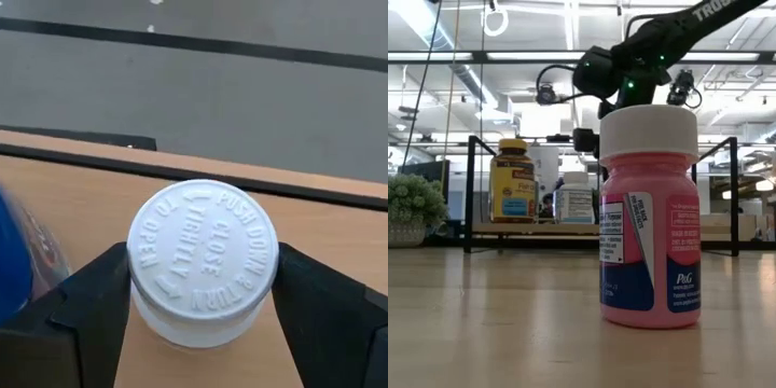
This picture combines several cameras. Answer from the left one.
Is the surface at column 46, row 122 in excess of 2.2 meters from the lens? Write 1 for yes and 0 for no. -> 0
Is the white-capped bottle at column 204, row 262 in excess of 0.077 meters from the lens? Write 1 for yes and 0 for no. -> 1
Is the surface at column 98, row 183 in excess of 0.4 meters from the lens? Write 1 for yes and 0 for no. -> 0
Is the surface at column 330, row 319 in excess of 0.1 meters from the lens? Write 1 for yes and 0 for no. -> 0
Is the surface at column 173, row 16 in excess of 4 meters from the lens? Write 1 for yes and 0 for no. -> 0
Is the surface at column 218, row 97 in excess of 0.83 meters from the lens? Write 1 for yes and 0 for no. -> 1
